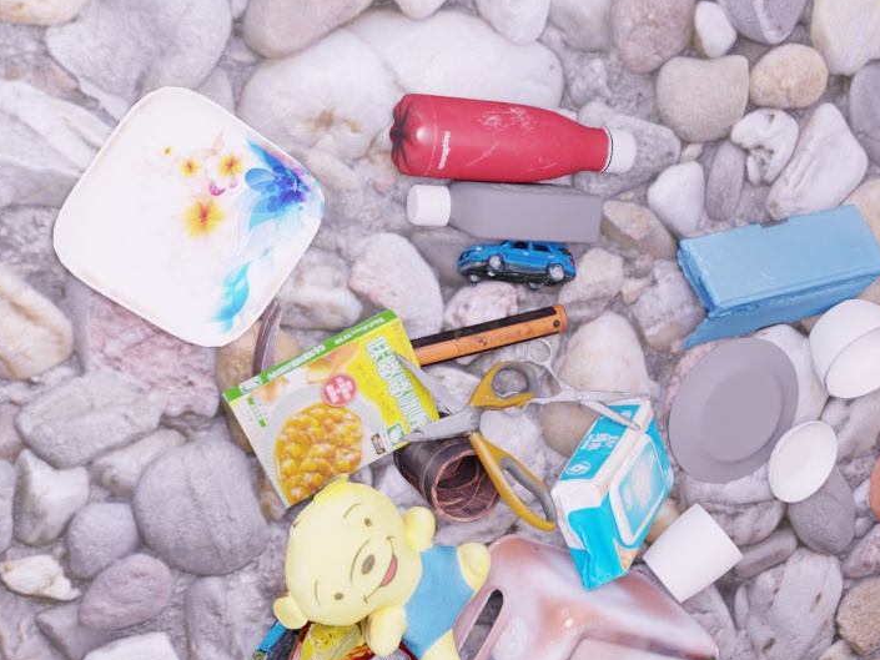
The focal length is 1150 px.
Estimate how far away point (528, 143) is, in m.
1.03
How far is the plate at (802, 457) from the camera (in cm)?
135.9
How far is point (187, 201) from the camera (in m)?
0.98
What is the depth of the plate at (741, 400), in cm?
130.7
